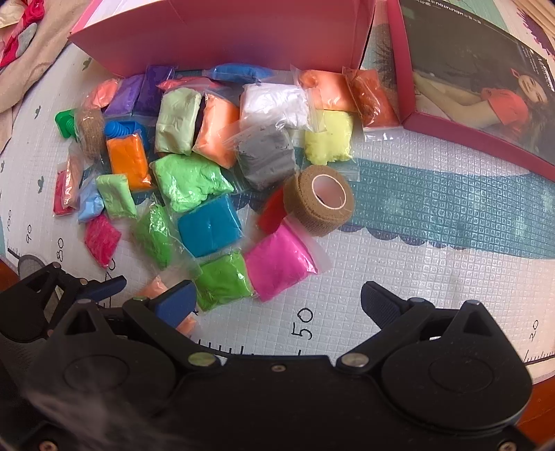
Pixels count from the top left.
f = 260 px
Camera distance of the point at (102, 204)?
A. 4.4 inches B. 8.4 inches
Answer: B
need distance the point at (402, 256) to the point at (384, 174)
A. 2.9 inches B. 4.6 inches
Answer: A
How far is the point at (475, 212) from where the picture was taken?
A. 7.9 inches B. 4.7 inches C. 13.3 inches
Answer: A
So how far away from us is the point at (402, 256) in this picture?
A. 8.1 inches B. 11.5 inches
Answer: A
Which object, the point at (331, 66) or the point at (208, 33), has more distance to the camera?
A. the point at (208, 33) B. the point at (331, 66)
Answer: B
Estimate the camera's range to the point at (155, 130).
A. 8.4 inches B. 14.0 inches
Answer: A
